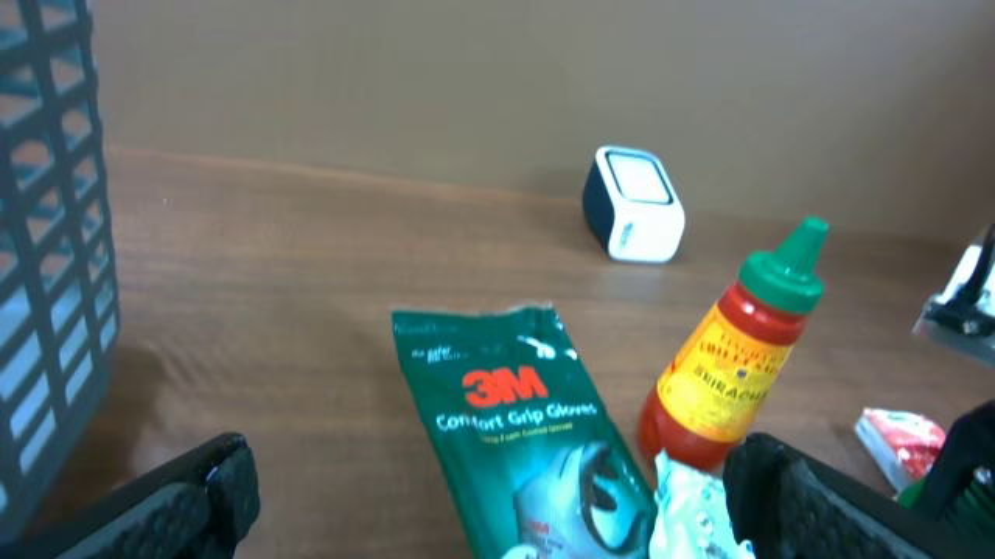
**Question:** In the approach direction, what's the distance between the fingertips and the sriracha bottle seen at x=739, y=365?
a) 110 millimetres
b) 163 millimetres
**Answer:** b

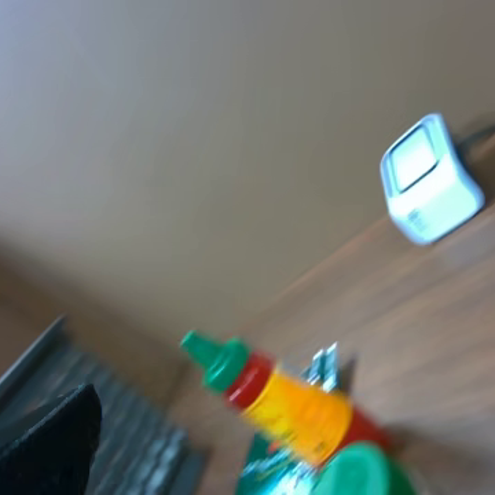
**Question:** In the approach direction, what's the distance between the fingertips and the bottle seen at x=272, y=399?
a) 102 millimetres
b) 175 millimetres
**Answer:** b

